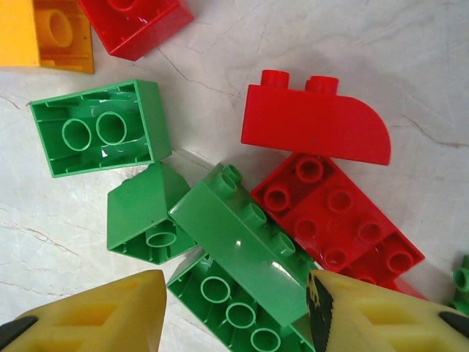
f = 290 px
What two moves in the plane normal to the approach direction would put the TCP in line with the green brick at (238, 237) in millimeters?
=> 1 right, 6 up
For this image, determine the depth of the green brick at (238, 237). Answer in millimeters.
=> 104
